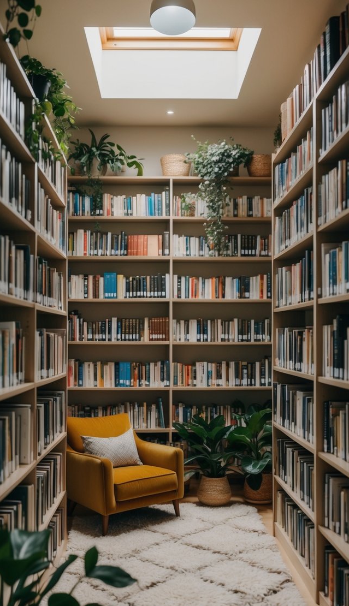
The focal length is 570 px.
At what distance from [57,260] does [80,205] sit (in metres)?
1.11

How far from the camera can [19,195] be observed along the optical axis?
2.54 metres

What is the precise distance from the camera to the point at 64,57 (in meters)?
3.66

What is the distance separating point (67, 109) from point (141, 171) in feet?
4.51

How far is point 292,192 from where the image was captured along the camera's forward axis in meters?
3.49

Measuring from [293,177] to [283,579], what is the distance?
2319 millimetres

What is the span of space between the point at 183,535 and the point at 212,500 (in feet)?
2.26

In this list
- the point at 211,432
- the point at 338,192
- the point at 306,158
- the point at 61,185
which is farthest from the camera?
the point at 211,432

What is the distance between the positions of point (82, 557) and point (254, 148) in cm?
366

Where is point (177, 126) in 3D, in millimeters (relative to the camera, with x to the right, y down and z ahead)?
(30, -1601, 5120)

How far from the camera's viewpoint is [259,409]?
4.78 metres

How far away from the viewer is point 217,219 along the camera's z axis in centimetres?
470

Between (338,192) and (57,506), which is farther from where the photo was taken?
(57,506)

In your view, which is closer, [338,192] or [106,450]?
[338,192]

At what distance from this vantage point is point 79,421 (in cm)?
431

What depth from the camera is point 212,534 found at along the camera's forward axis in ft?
12.5

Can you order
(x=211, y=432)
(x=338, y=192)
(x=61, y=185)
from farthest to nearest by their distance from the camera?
(x=211, y=432)
(x=61, y=185)
(x=338, y=192)

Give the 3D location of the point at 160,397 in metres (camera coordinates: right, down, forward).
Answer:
(-0.12, 0.84, 5.02)

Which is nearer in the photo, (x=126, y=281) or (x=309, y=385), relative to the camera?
(x=309, y=385)

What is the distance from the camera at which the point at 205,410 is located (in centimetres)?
494

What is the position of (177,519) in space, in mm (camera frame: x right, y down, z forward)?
(24, 1568, 4127)

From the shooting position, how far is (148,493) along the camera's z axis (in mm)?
3949

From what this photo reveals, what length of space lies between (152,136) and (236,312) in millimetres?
1777
